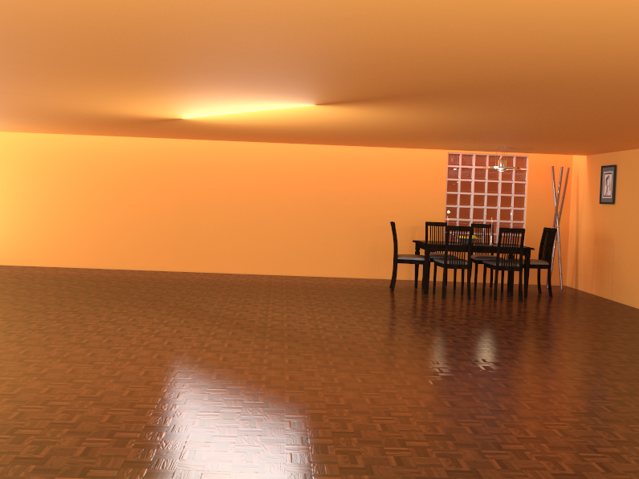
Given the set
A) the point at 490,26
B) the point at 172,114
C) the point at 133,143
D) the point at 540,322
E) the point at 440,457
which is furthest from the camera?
the point at 133,143

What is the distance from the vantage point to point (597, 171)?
28.8 ft

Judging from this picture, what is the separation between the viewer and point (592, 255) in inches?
349

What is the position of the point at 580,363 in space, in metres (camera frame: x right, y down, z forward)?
(1.77, 0.84, 4.90)

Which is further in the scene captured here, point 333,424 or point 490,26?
point 333,424

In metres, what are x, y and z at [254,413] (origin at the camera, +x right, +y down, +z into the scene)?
(-0.31, 0.84, 3.47)

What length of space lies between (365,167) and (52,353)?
5.67 m

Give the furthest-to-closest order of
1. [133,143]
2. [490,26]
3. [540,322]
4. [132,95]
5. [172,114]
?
[133,143]
[540,322]
[172,114]
[132,95]
[490,26]

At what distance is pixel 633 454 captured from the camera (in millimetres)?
3154

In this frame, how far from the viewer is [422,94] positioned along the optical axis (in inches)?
172

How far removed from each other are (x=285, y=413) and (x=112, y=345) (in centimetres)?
181

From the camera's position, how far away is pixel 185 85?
4.34 meters

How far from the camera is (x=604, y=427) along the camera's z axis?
3521 mm

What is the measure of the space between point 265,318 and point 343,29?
371cm

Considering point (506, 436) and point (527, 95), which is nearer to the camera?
point (506, 436)

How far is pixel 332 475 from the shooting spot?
2.75 metres

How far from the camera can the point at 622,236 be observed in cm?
811

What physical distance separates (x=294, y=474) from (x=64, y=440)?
3.29ft

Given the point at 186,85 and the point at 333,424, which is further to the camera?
the point at 186,85

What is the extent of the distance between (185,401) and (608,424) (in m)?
2.10

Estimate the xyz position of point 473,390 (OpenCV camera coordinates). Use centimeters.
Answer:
(87, 85, 408)

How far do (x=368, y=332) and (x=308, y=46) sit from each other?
3070 mm

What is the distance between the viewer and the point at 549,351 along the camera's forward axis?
5256mm
